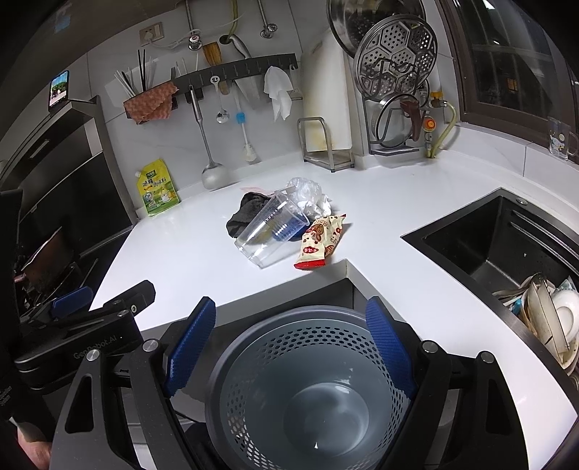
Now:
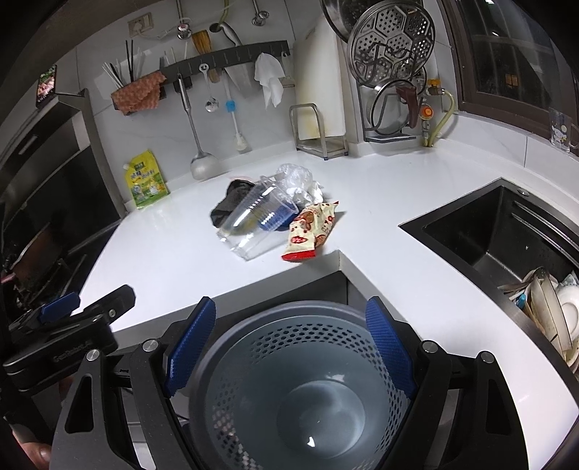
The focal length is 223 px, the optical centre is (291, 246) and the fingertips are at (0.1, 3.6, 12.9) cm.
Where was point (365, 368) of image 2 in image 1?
[369, 370]
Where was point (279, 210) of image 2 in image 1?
[292, 222]
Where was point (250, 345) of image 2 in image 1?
[262, 346]
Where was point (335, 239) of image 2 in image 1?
[342, 249]
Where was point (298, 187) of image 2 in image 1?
[308, 200]
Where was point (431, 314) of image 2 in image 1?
[431, 320]
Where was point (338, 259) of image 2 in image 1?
[345, 267]
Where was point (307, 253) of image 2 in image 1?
[317, 262]
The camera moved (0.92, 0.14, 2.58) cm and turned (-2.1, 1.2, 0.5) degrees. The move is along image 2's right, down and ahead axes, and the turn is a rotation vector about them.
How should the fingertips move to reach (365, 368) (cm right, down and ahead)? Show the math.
In image 1: (369, 370)
Lens distortion: too large to triangulate
Depth by eye ≈ 29.6 cm
Right of the camera ≈ 11.6 cm
Down from the camera ≈ 19.0 cm
Offset = (right, down, depth) − fingertips = (11.6, 19.0, 29.6) − (0.1, 3.6, 12.9) = (11.5, 15.4, 16.7) cm
Between the fingers? no
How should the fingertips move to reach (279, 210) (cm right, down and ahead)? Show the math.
In image 1: (292, 222)
Lens distortion: small
Corrected for the turn = (292, 222) rotated by (2.1, -1.2, -0.5) degrees = (287, 214)
Disparity in x = 287 − 279 = 8 px, too small to triangulate
Depth by eye ≈ 31.0 cm
Right of the camera ≈ -1.6 cm
Down from the camera ≈ -5.2 cm
Offset = (right, down, depth) − fingertips = (-1.6, -5.2, 31.0) − (0.1, 3.6, 12.9) = (-1.7, -8.8, 18.1) cm
Between the fingers? no
